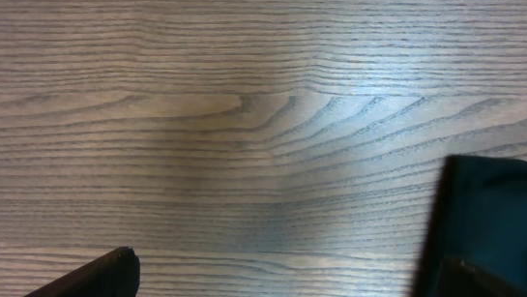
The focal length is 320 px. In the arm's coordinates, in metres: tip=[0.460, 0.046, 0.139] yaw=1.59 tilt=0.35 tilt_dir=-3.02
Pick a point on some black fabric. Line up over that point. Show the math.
Black fabric: pixel (515, 221)
Going straight down, the gripper lands at: (296, 177)
Offset right in the image ≈ 0.162 m
Offset up in the image ≈ -0.028 m
Image right, in the arm's axes = (cos(yaw), sin(yaw)) = (cos(1.59), sin(1.59)) = (-0.019, 1.000)
Image up, in the arm's axes = (-sin(yaw), cos(yaw)) = (-1.000, -0.019)
Move = offset right · image right + offset up · image up = 0.162 · (-0.019, 1.000) + (-0.028) · (-1.000, -0.019) = (0.025, 0.163) m
Target = tip + move = (0.460, 0.046) + (0.025, 0.163) = (0.485, 0.209) m
Distance to move = √(0.025² + 0.163²) = 0.165 m
Lined up already (within 0.02 m)? 0.165 ≥ 0.02, so no
